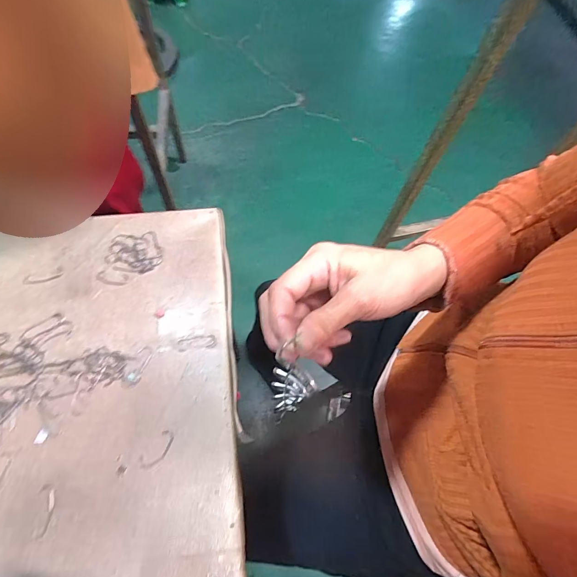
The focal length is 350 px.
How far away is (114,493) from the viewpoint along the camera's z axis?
12.67 inches

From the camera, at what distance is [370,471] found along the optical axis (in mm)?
424

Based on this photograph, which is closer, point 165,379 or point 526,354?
point 526,354

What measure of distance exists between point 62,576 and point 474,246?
1.425ft

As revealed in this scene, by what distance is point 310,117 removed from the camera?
182.0 cm

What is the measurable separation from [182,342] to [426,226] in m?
0.901

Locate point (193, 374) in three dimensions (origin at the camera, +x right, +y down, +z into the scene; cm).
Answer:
(-10.0, 9.0, 36.9)

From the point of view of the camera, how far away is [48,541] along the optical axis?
0.305 m

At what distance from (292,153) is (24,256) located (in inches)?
57.61

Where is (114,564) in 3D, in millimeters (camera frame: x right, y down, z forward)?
(-150, 237, 299)

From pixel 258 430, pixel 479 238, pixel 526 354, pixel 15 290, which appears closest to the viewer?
pixel 526 354

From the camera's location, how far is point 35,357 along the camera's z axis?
367 mm

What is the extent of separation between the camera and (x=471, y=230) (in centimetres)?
27.7

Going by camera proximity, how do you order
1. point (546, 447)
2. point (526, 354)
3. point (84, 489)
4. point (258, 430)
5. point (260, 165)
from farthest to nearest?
point (260, 165)
point (258, 430)
point (84, 489)
point (526, 354)
point (546, 447)

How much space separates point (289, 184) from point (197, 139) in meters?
0.452

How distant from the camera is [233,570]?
0.984 ft

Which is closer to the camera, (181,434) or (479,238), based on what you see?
(479,238)

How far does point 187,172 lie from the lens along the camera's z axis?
1.494m

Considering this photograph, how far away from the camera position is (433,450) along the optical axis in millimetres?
312

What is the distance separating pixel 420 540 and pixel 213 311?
1.064 ft

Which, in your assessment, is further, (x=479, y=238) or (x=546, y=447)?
(x=479, y=238)

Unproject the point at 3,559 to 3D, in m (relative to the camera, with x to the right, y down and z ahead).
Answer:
(-0.244, 0.232, 0.297)

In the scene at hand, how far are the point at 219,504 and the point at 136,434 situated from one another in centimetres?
10.4
